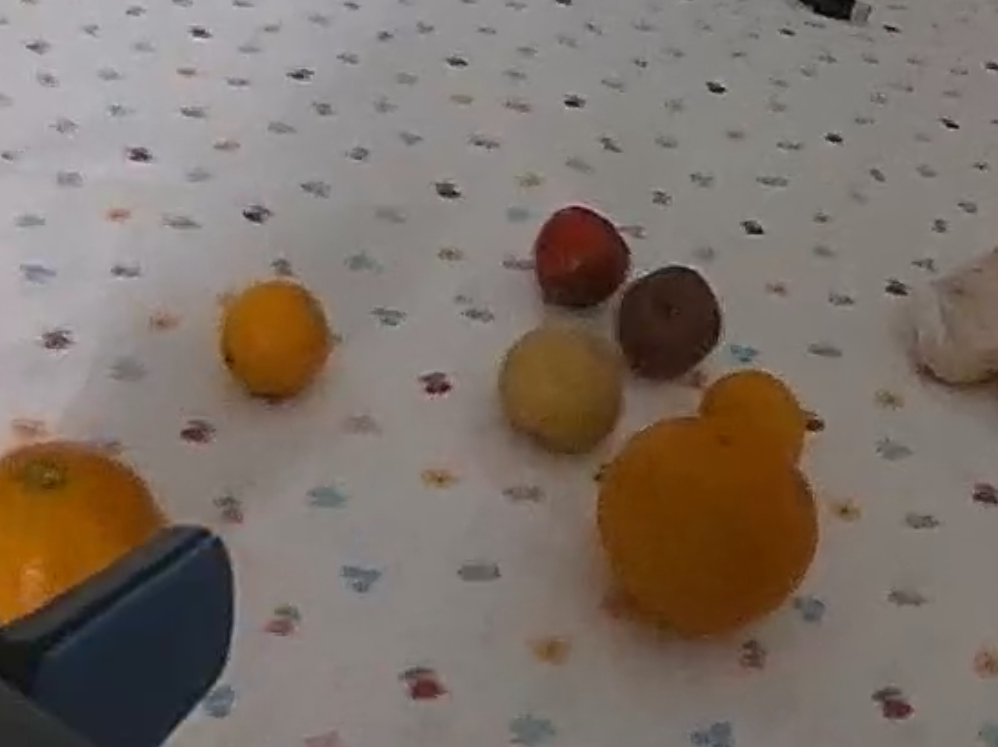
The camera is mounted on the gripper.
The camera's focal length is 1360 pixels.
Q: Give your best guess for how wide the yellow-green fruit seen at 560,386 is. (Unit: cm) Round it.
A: 3cm
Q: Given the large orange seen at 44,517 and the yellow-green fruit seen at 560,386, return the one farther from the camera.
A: The yellow-green fruit
